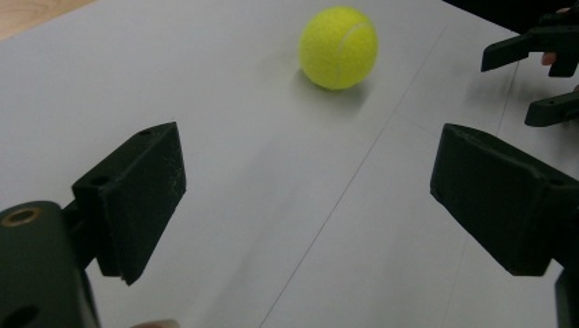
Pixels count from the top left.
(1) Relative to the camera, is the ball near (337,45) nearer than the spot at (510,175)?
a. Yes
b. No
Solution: b
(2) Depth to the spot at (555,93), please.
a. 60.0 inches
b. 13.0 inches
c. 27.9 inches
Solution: b
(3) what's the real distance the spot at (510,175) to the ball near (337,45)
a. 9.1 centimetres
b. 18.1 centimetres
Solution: b
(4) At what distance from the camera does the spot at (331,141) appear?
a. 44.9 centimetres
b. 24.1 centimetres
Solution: b
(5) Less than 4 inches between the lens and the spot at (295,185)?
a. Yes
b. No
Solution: b
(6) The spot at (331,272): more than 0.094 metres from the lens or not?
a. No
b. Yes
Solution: b
